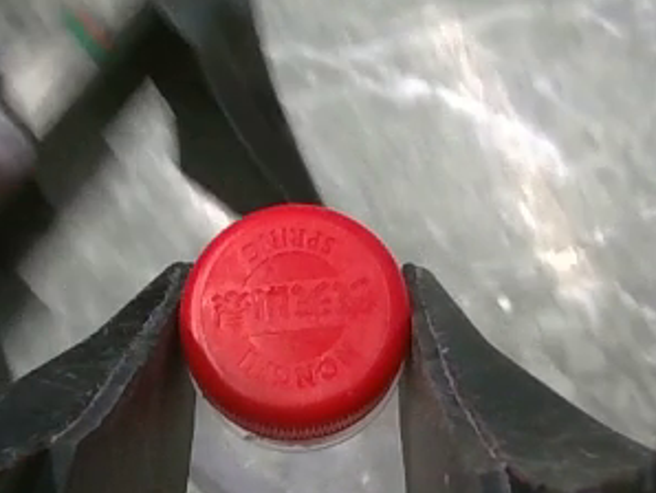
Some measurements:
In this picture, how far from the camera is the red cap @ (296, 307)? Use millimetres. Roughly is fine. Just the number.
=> 121
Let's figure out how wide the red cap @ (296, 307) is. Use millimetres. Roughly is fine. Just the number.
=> 31
